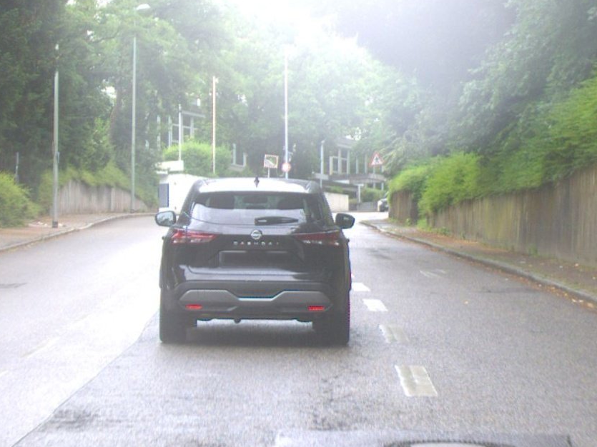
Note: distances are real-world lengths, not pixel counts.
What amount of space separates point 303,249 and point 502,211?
43.2m

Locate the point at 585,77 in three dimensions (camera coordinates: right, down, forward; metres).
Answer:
(5.56, -2.82, 47.69)

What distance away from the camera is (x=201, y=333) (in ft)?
73.3

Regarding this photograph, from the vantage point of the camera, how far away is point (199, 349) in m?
22.5

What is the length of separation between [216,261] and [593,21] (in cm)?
2610

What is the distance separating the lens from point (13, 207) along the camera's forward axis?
76872 mm

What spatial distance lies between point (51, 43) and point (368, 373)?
56878mm

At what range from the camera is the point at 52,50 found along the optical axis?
69.7 metres

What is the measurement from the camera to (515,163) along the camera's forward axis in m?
58.0

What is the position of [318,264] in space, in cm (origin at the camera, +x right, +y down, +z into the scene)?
(18, 37, 2242)

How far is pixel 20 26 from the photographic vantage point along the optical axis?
6774 centimetres

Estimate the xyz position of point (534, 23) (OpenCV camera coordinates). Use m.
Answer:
(5.14, -4.33, 53.62)

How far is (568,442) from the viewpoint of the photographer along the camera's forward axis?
1457 cm

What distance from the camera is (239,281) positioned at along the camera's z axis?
22356 millimetres

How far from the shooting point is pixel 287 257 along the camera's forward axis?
2240 cm
